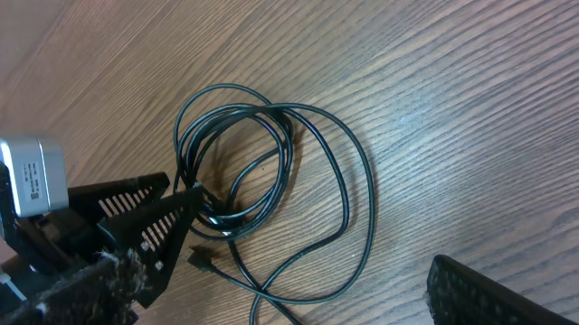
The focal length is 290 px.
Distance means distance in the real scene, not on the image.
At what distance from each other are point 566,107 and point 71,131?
56.6cm

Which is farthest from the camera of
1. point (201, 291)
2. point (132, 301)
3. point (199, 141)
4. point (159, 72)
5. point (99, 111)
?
point (99, 111)

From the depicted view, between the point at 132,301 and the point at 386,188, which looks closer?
the point at 132,301

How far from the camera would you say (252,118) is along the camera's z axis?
0.900 ft

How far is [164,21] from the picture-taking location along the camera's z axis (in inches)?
14.44

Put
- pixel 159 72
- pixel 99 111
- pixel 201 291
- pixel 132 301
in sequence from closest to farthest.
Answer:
pixel 132 301
pixel 201 291
pixel 159 72
pixel 99 111

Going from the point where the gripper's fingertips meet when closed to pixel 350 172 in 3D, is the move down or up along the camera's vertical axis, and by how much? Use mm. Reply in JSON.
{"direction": "up", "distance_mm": 25}

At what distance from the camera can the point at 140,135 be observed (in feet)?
1.215

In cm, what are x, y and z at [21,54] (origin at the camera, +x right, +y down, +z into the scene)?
(-48.1, -19.3, 52.7)

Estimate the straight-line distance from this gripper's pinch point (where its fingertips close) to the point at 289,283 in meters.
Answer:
0.189

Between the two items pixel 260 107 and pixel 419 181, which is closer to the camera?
pixel 419 181

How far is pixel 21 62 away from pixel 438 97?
2.230 ft

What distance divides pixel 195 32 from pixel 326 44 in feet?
0.546

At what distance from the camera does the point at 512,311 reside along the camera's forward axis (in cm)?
6.2

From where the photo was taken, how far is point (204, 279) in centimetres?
31.0

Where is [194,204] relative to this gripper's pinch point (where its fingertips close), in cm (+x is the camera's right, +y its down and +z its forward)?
(-7.4, 0.0, 14.0)

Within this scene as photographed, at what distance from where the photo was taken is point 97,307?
73 mm

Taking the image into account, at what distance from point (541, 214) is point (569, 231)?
1.7 cm

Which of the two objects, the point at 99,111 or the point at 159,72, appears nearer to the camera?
the point at 159,72

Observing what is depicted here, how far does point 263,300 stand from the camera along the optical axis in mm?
279

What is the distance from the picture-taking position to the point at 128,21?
39.8 cm

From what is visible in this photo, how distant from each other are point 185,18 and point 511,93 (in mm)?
339

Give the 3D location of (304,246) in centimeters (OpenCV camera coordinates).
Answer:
(1.6, 7.7, 26.4)

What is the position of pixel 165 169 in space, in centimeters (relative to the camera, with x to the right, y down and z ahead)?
(-14.4, 1.0, 34.7)

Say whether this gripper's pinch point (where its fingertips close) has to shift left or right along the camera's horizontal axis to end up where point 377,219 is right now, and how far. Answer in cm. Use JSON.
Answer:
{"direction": "right", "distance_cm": 7.4}

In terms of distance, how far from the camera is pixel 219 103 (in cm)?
31.9

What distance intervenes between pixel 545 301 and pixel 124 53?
50.2cm
